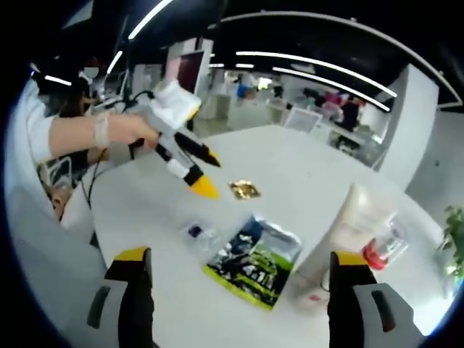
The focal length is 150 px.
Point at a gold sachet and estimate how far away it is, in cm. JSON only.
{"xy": [245, 190], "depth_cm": 37.9}
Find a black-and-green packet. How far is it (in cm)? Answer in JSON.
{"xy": [259, 261], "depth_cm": 22.4}
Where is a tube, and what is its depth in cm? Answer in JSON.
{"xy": [351, 226], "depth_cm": 11.8}
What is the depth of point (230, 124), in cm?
305.0
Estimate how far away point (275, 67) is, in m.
3.293
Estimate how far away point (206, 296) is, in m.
0.166
